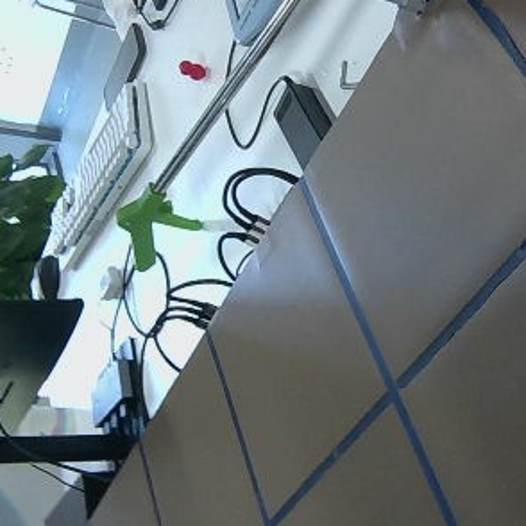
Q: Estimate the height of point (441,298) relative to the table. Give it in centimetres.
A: It's 0.0 centimetres up.
